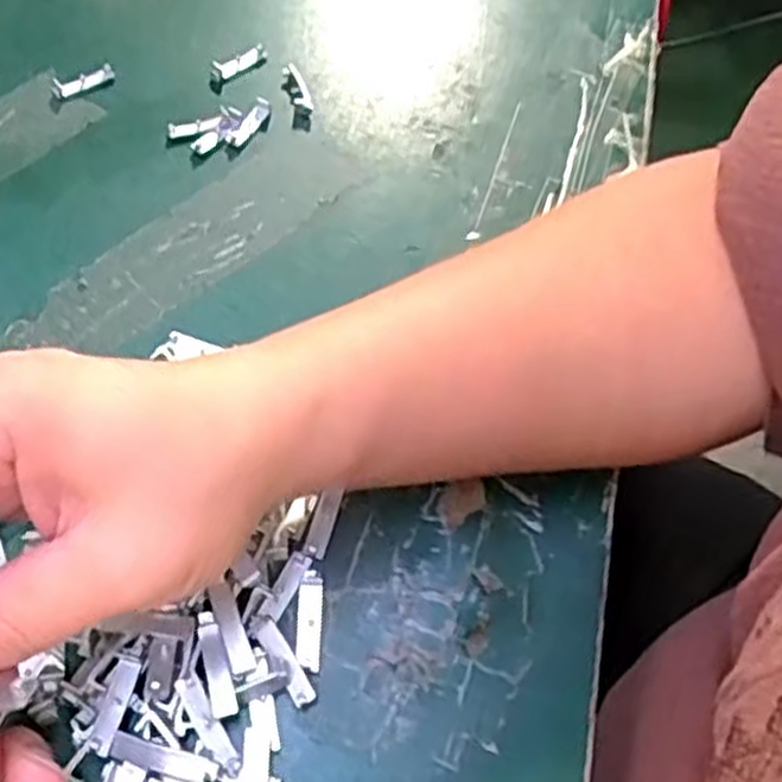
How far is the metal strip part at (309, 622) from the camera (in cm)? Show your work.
Opposite edges: (312, 568), (306, 671)
Physical size ≈ 3.1 cm
Size in pixels = √((312 − 306)² + (671 − 568)²) = 103 px
Focal length ≈ 890 px
Distance = focal length × physical size ÷ size in pixels = 890 × 3.1 ÷ 103 = 26.8 cm
